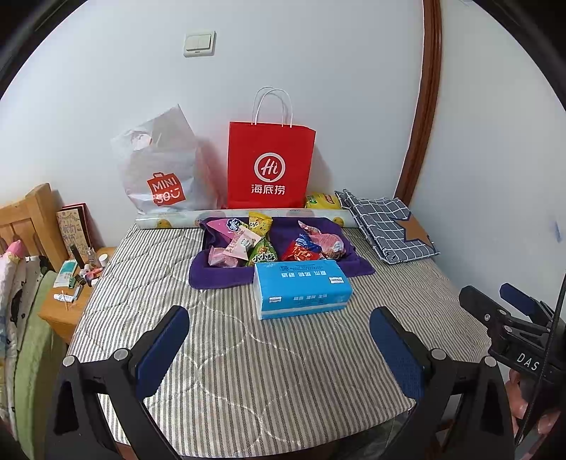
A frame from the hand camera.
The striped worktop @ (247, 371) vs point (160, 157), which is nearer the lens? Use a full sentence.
Comparing how far the striped worktop @ (247, 371) and point (160, 157) are from the camera, the nearer is the striped worktop @ (247, 371).

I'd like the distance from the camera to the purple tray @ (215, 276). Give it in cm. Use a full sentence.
From the viewpoint of this photo, the purple tray @ (215, 276) is 37.8 centimetres away.

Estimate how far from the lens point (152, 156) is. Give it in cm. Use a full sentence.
The z-distance from the camera to point (152, 156) is 41.4 centimetres.

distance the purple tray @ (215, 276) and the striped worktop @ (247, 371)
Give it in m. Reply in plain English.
Straight-line distance, the purple tray @ (215, 276) to the striped worktop @ (247, 371): 0.180 metres.

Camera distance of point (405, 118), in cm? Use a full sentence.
Point (405, 118) sits 61.7 centimetres from the camera.

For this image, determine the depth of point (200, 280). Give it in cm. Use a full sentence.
The depth of point (200, 280) is 37.5 centimetres.

